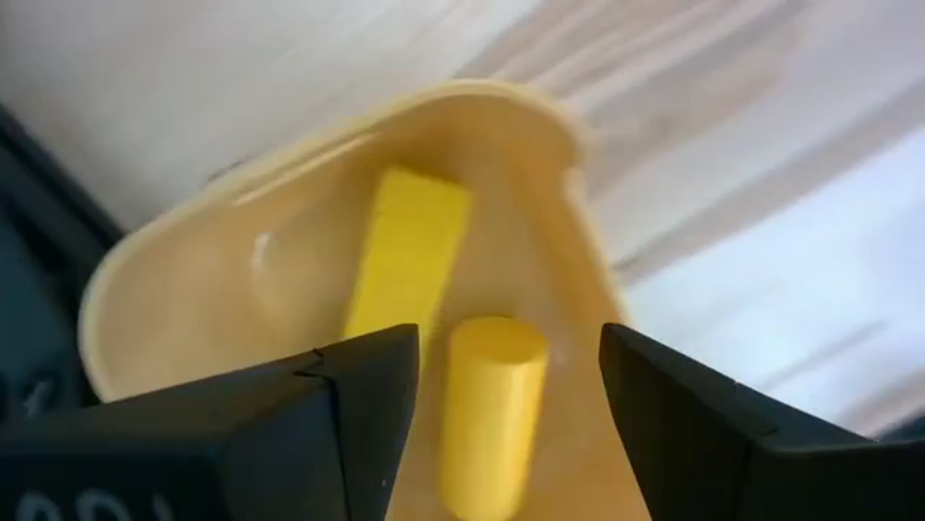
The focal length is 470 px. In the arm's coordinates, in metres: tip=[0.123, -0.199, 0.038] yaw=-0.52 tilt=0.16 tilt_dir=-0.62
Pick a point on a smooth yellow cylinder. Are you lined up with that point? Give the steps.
Smooth yellow cylinder: pixel (489, 413)
Spot straight below the gripper: (473, 267)
Gap right in the image ~ 0.000 m
Gap up in the image ~ -0.034 m
Image right, in the arm's axes = (cos(yaw), sin(yaw)) = (cos(-0.52), sin(-0.52)) = (0.868, -0.497)
Image up, in the arm's axes = (-sin(yaw), cos(yaw)) = (0.497, 0.868)
Move = gap right * image right + gap up * image up = 0.000 * (0.868, -0.497) + (-0.034) * (0.497, 0.868) = (-0.017, -0.030) m
New position = tip + move = (0.123, -0.199) + (-0.017, -0.030) = (0.106, -0.229) m
Length of the move = sqrt((-0.017)**2 + (-0.030)**2) = 0.034 m
Lined up (within 0.02 m)? 0.034 >= 0.02, so no
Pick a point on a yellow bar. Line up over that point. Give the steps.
Yellow bar: pixel (405, 261)
Spot straight below the gripper: (473, 267)
Gap right in the image ~ -0.023 m
Gap up in the image ~ 0.010 m
Image right, in the arm's axes = (cos(yaw), sin(yaw)) = (cos(-0.52), sin(-0.52)) = (0.868, -0.497)
Image up, in the arm's axes = (-sin(yaw), cos(yaw)) = (0.497, 0.868)
Move = gap right * image right + gap up * image up = -0.023 * (0.868, -0.497) + 0.010 * (0.497, 0.868) = (-0.015, 0.020) m
New position = tip + move = (0.123, -0.199) + (-0.015, 0.020) = (0.108, -0.179) m
Length of the move = sqrt((-0.015)**2 + 0.020**2) = 0.025 m
Lined up to begin with (within 0.02 m)? 0.025 >= 0.02, so no
